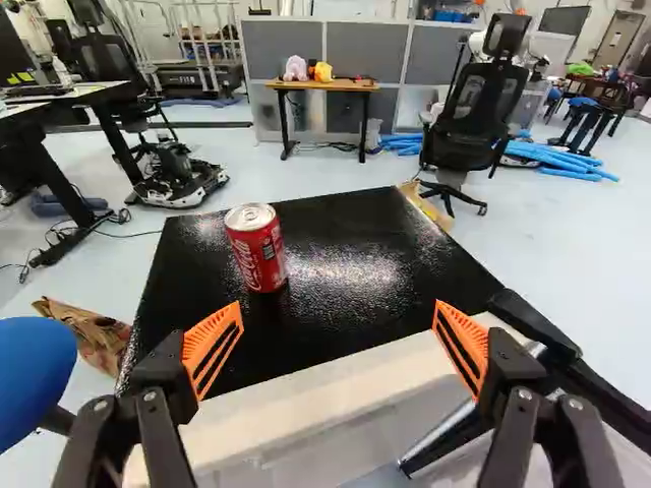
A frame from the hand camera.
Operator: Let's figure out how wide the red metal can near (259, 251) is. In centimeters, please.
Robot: 5.5 cm
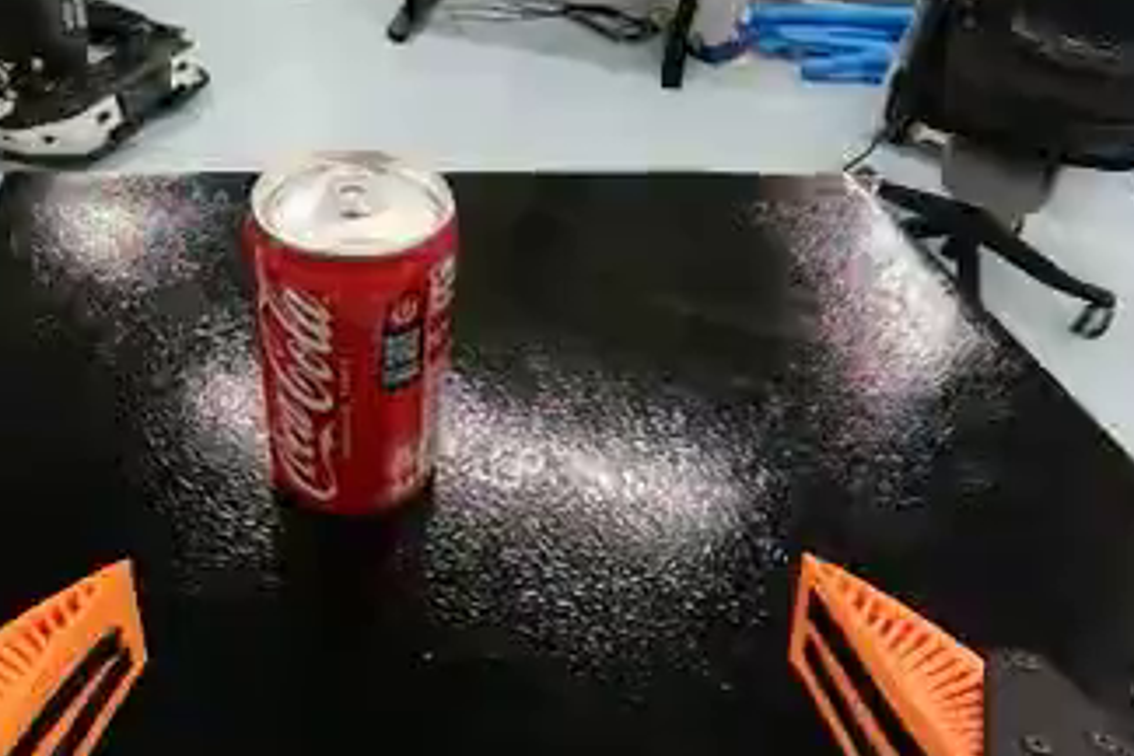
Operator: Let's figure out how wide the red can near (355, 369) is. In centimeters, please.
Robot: 5.5 cm
